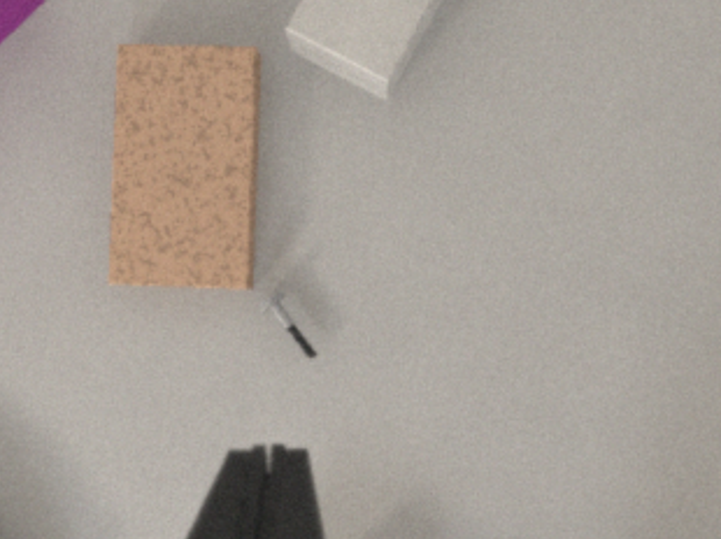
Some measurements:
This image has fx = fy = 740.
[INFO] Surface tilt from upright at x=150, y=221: 90 deg
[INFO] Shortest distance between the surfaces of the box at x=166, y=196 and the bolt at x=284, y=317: 0.8 cm
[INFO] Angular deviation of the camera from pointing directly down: 2 deg
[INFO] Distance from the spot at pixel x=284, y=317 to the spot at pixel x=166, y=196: 7.0 cm
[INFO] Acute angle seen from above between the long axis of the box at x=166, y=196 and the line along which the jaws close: 87 deg
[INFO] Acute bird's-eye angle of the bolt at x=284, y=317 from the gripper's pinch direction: 53 deg
